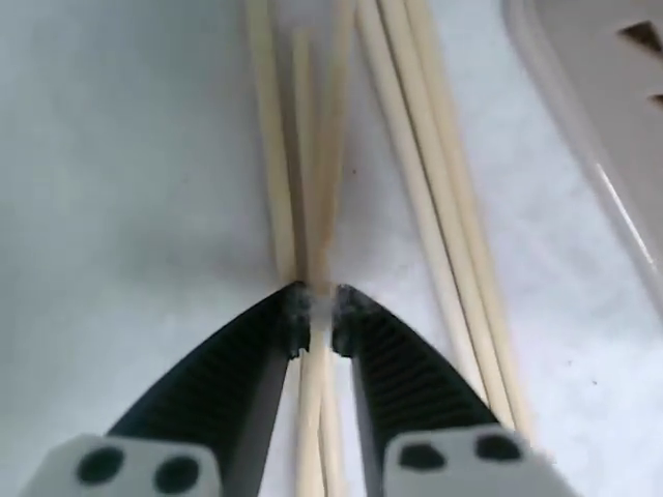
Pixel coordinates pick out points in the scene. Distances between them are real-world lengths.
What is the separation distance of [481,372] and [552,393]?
27mm

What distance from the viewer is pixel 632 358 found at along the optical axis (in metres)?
0.157

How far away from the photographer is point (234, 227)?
0.134m

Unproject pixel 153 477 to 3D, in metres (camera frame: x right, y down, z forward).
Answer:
(-0.029, 0.036, 0.073)

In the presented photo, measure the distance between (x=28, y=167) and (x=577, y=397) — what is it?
0.180m

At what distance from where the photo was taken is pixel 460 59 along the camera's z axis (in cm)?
13.5

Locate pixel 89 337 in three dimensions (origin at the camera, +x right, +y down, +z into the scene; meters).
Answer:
(-0.071, 0.025, 0.133)

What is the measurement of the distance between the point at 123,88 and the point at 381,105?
7.0 centimetres

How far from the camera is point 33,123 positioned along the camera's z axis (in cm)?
12.2

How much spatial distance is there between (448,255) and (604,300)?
55 millimetres

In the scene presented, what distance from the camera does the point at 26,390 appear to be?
13.3cm

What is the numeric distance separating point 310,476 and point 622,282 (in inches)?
4.64

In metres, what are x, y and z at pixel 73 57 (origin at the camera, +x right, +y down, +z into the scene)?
(-0.070, -0.050, 0.121)

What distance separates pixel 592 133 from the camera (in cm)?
14.2

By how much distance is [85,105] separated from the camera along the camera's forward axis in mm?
123

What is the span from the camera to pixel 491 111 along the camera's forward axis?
0.138 m

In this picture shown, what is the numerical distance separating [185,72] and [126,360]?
0.082m

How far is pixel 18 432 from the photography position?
5.28 inches
